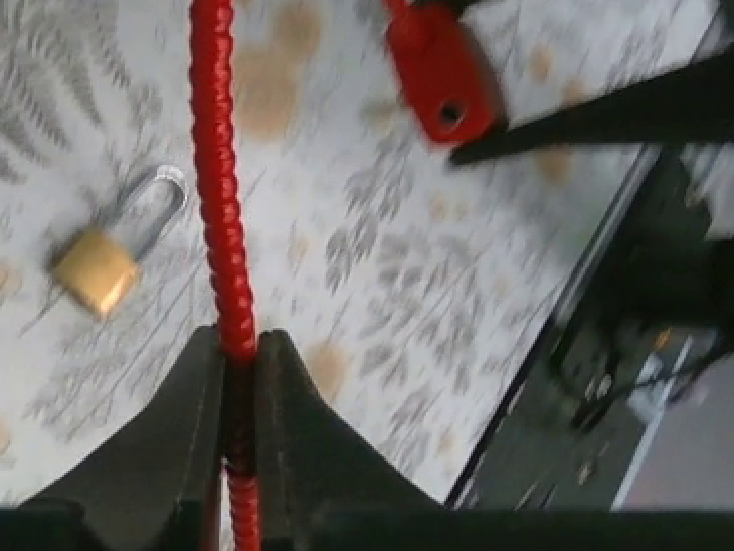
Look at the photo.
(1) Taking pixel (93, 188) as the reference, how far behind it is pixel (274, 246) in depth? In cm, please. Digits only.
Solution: 6.3
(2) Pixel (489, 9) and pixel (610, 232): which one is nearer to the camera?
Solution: pixel (489, 9)
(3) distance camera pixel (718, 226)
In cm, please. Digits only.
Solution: 68.0
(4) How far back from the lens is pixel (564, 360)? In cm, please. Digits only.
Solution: 55.2
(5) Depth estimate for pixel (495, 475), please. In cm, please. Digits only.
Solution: 51.9
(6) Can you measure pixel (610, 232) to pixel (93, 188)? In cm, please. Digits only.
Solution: 36.5
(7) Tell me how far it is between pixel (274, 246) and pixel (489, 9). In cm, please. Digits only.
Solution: 21.1
